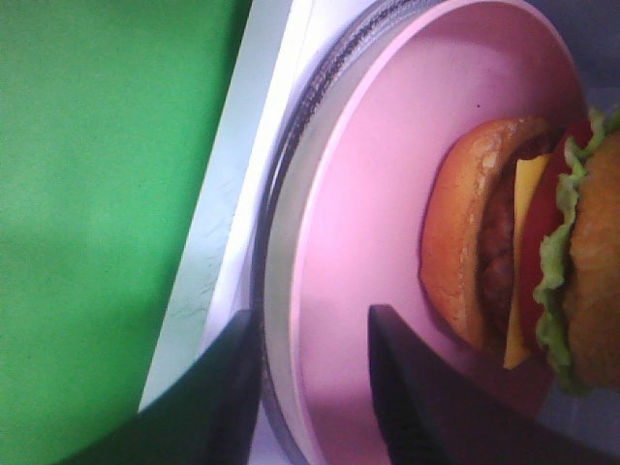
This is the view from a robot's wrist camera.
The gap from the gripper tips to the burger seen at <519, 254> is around 9.2 cm.
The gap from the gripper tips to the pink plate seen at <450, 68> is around 12.7 cm.
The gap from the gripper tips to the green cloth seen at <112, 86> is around 11.1 cm.
